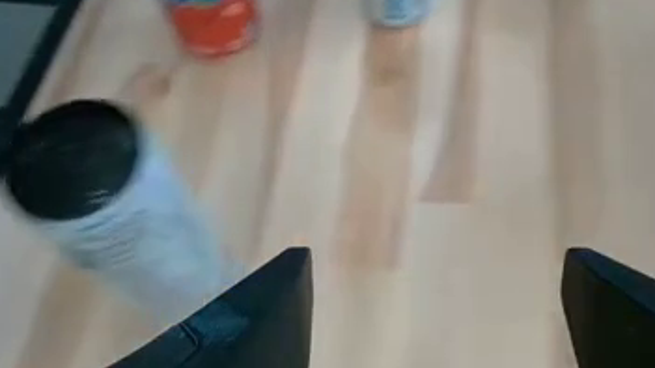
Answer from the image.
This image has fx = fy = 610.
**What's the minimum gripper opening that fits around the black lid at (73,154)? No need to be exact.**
2 inches wide.

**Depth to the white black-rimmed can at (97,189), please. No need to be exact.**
The depth is 9 inches.

